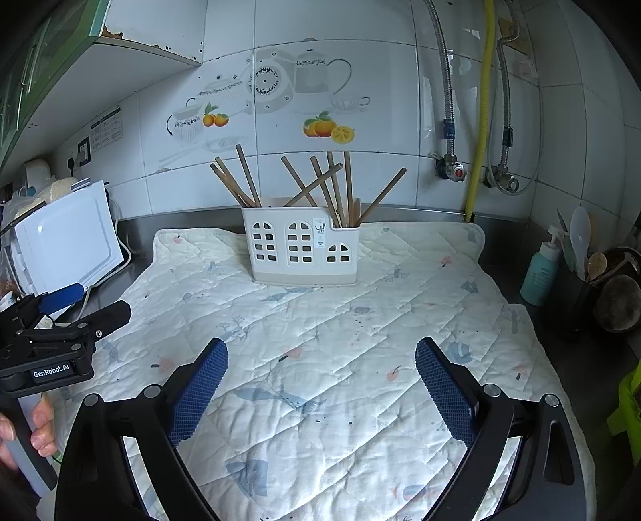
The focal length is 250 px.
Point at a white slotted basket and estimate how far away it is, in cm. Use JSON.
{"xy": [288, 252], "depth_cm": 40.5}
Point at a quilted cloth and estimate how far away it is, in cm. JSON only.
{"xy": [321, 420], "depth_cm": 21.5}
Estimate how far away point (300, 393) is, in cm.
24.4
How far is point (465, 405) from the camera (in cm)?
5.9
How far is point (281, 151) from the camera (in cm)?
45.3
